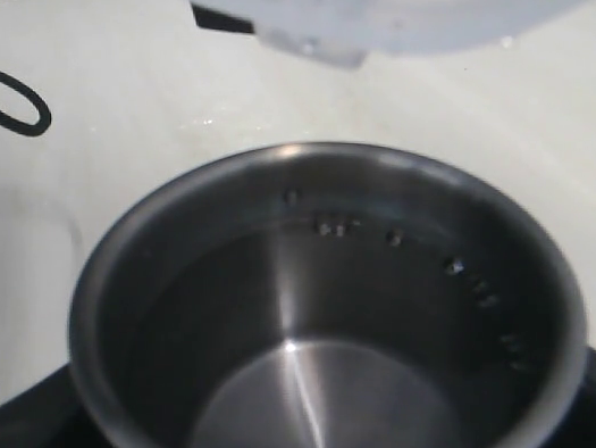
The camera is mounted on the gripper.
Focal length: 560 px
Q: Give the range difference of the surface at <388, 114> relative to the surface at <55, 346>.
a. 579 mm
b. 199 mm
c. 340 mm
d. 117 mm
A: d
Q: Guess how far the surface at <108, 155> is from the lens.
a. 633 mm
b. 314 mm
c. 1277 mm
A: b
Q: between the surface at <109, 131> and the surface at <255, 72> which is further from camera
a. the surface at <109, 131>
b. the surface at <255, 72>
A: b
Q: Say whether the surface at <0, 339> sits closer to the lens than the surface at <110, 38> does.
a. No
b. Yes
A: b
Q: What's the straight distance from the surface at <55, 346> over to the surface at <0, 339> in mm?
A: 23 mm
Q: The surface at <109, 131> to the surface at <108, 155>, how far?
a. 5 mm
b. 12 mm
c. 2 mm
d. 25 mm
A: d
